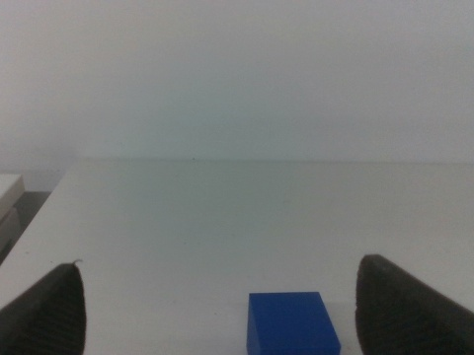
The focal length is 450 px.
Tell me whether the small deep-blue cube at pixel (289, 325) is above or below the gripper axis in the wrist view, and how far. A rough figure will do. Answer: down: 121 mm
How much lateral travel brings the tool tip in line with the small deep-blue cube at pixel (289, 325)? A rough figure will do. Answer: right: 51 mm
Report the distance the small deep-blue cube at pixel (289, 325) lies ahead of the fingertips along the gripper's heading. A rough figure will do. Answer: 136 mm
